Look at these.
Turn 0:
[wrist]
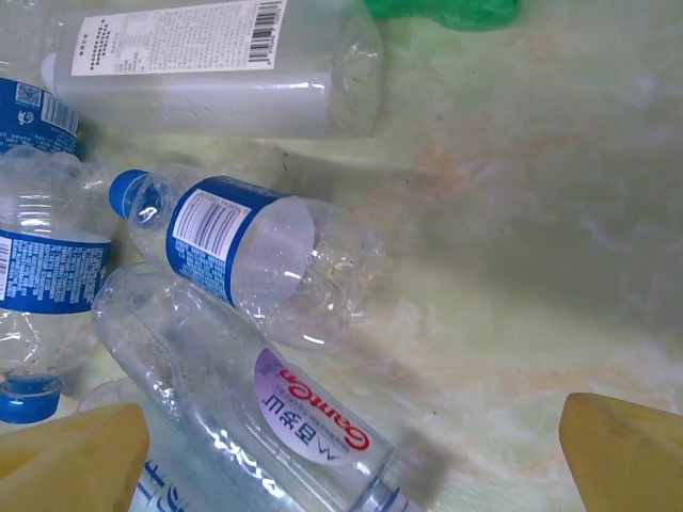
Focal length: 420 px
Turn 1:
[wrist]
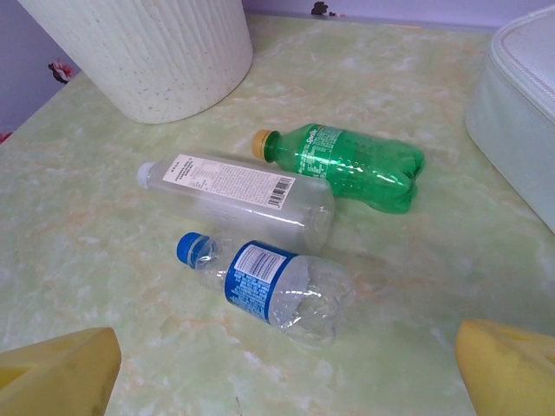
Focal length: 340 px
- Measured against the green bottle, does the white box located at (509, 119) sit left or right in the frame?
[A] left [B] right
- B
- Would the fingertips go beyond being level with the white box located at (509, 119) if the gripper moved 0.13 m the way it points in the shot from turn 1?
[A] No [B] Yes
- A
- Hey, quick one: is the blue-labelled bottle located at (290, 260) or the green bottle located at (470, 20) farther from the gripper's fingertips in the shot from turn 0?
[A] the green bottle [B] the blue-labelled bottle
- A
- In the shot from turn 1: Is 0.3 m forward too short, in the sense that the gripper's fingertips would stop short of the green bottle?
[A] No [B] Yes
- A
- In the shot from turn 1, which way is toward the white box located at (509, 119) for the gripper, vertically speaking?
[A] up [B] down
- A
